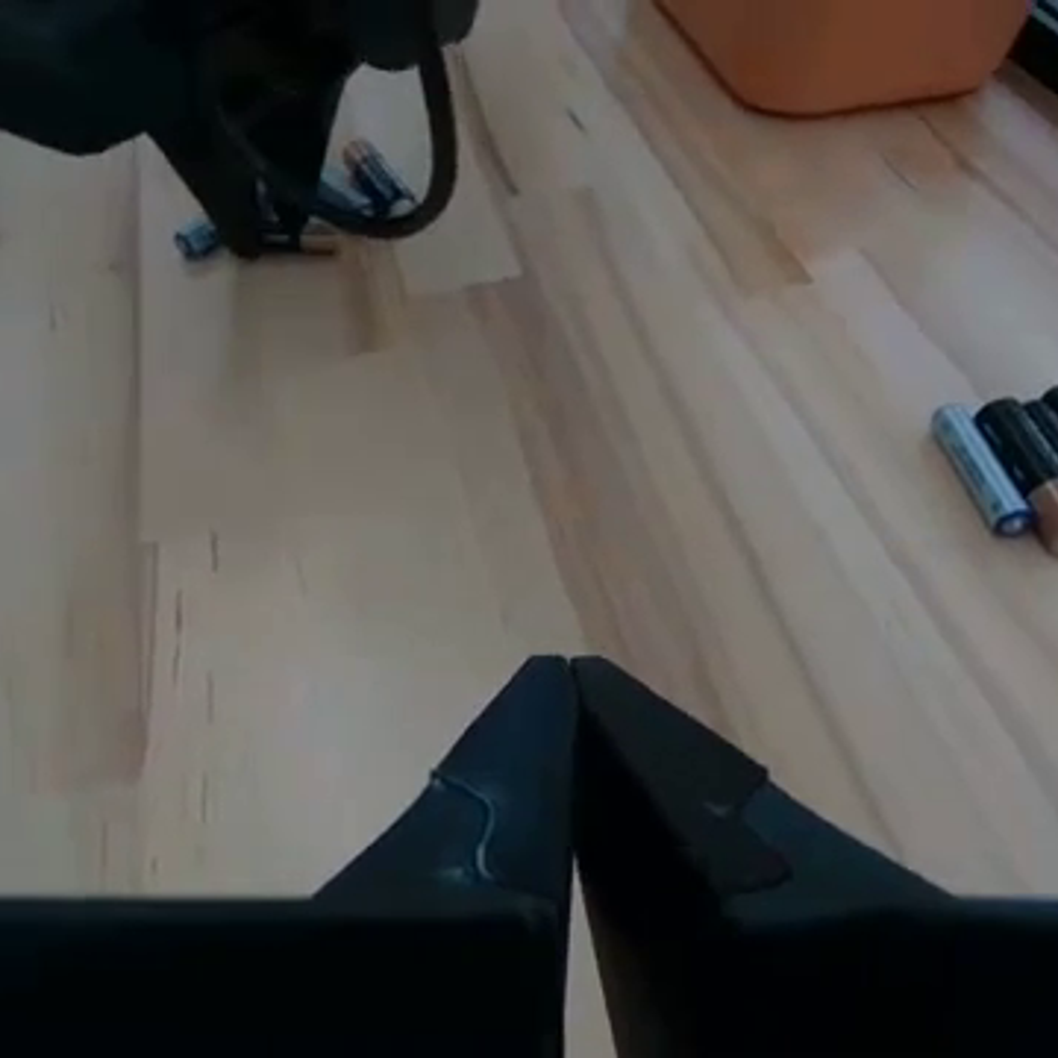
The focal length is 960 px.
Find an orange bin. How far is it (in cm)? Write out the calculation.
Location: (809, 57)
Opposite edges: (703, 57), (1003, 57)
Apparent size = 1003 - 703 = 300 px
True size: about 11.9 cm
Distance from the camera = focal length * true size / apparent size = 960 * 11.9 / 300 = 38.1 cm
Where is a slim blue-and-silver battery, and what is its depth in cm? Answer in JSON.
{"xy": [1006, 512], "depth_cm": 25.1}
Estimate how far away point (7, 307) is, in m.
0.338
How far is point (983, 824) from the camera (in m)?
0.207
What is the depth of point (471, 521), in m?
0.267
